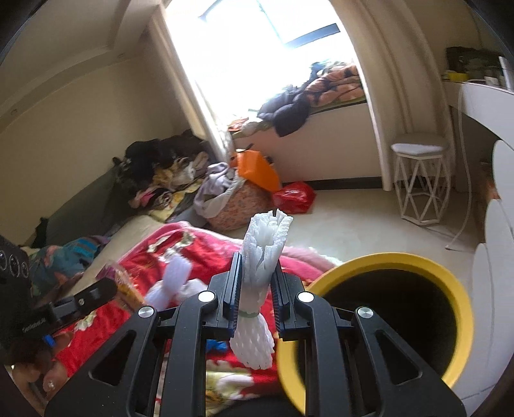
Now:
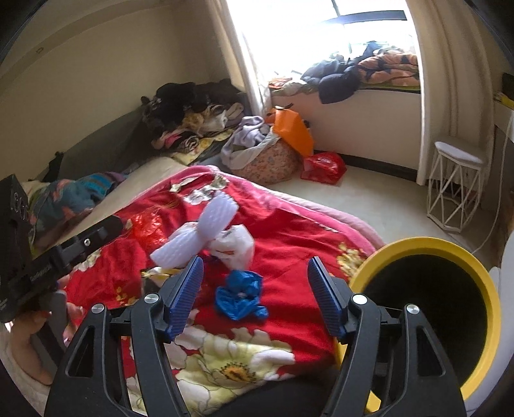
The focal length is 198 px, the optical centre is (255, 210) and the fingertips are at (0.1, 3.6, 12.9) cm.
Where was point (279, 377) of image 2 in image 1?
[243, 396]
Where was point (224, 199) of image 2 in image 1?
[179, 260]
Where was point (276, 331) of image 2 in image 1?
[236, 359]
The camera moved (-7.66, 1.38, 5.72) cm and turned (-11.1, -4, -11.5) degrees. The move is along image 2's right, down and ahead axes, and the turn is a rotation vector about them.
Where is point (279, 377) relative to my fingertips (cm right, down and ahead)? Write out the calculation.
In image 1: (243, 396)
Lens distortion: too large to triangulate
Estimated depth ≈ 16.9 cm
Right of the camera ≈ 2.8 cm
Down from the camera ≈ 19.7 cm
From the fingertips = (right, down, depth) − fingertips = (2.8, 19.7, 16.9) − (0.1, 3.6, 12.9) = (2.7, 16.1, 4.0) cm
Between the fingers? no
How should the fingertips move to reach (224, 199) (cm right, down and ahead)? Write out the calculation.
In image 1: (179, 260)
Lens distortion: too large to triangulate
Estimated depth ≈ 28.5 cm
Right of the camera = (x − centre x) × depth ÷ focal length = (224 − 255) × 28.5 ÷ 198 = -4.5 cm
Down from the camera = (y − centre y) × depth ÷ focal length = (199 − 210) × 28.5 ÷ 198 = -1.6 cm
From the fingertips = (right, down, depth) − fingertips = (-4.5, -1.6, 28.5) − (0.1, 3.6, 12.9) = (-4.6, -5.2, 15.6) cm
Between the fingers? no
